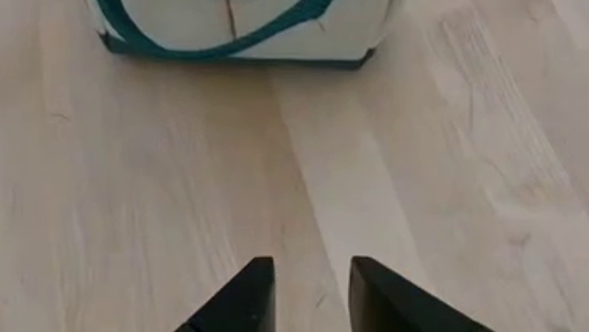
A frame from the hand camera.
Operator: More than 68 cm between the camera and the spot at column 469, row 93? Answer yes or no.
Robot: no
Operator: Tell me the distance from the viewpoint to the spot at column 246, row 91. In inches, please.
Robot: about 12.7 in
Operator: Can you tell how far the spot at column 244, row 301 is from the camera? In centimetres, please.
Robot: about 8.1 cm
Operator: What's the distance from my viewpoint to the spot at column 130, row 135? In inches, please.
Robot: about 12.2 in
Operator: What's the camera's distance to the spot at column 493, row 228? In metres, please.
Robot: about 0.285 m
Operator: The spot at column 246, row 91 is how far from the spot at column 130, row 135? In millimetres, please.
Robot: about 75 mm
